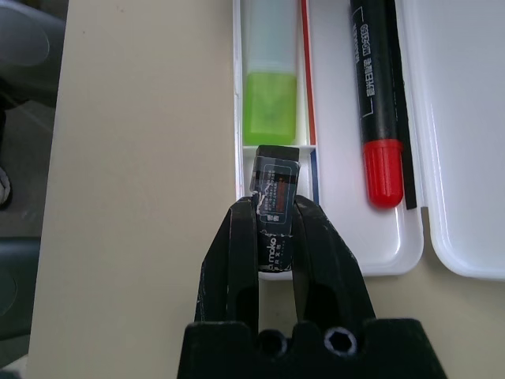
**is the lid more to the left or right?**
right

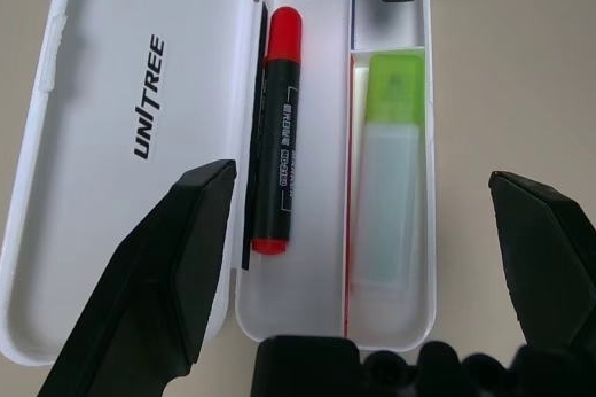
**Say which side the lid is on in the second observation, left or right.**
left

